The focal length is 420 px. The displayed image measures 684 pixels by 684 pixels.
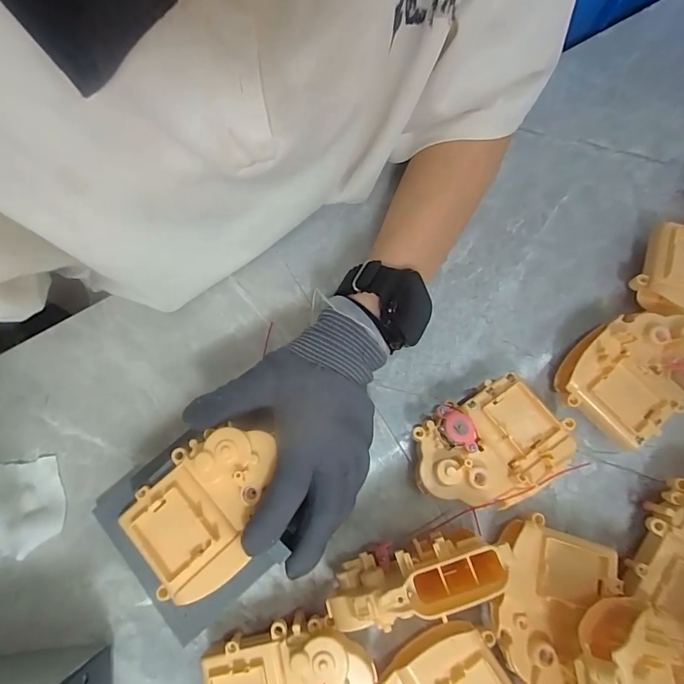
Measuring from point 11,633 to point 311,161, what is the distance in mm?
373

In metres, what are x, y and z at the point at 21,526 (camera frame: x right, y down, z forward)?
(-0.223, 0.128, 0.274)

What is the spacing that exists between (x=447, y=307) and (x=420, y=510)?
0.153 meters

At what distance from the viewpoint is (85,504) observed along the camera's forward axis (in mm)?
284

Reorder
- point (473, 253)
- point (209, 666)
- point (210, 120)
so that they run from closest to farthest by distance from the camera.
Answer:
1. point (210, 120)
2. point (209, 666)
3. point (473, 253)

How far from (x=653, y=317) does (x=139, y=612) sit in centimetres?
40.3

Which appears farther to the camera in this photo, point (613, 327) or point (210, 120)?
point (613, 327)

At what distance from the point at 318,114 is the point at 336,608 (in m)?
0.285

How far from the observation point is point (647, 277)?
311 mm

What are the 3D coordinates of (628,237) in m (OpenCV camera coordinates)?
(0.231, -0.084, 0.358)

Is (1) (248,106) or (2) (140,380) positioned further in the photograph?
(2) (140,380)

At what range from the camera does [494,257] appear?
0.345m

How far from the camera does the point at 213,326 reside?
1.064 feet

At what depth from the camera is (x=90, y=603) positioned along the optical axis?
0.266 meters

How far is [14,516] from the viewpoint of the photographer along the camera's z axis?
0.279 metres

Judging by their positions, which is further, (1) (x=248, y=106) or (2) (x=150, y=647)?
(2) (x=150, y=647)

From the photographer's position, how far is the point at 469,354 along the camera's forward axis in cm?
32.3

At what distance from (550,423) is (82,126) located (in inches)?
12.16

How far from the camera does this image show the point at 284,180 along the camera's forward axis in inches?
11.20

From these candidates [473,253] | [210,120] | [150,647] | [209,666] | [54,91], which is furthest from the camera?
[473,253]

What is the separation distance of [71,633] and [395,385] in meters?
0.277

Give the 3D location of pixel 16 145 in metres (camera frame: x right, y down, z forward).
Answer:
(-0.142, -0.086, 0.178)

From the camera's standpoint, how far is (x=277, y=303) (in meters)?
0.333
